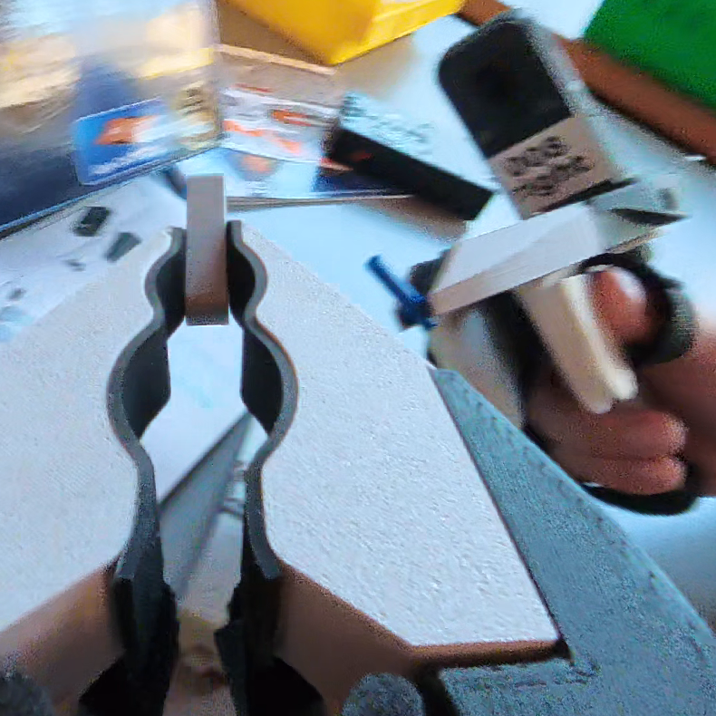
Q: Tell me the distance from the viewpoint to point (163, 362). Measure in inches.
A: 4.0 inches.
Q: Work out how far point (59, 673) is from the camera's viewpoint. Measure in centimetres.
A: 6.8 centimetres.
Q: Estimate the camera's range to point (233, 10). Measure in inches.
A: 21.5 inches.
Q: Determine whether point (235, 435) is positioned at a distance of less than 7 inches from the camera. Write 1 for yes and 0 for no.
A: 0
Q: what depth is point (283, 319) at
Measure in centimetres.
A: 10.5 centimetres.
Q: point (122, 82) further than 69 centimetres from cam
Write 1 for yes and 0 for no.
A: 0
